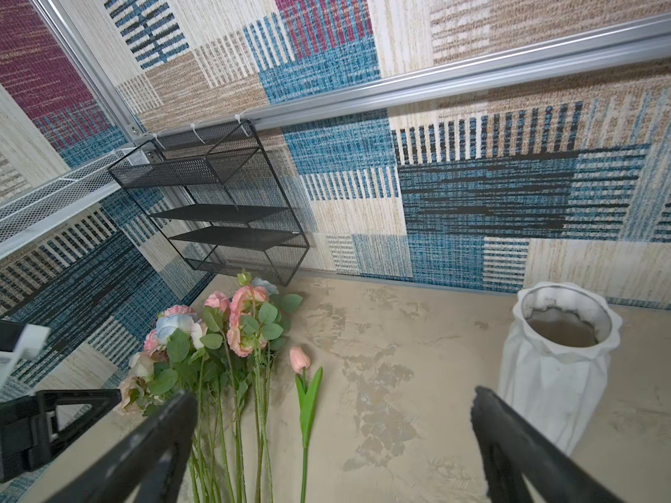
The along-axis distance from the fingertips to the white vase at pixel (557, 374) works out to one hundred four millimetres.
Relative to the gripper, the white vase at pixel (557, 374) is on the right.
